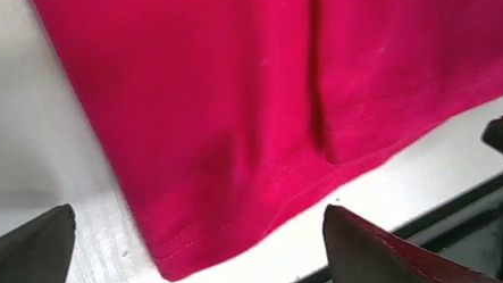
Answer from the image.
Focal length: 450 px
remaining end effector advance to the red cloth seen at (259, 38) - 2.1in
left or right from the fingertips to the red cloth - right
